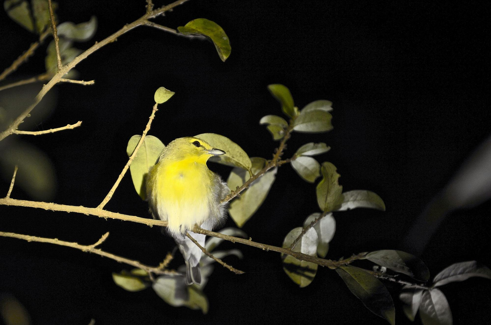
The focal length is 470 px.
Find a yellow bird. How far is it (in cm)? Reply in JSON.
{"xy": [187, 195], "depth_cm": 32.5}
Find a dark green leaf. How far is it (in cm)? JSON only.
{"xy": [400, 263], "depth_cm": 30.3}
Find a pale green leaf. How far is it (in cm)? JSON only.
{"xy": [250, 193], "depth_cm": 36.0}
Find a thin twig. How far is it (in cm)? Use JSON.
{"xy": [129, 160], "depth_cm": 28.3}
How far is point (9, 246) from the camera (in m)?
0.402
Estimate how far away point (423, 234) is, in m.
0.422
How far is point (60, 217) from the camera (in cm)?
41.2
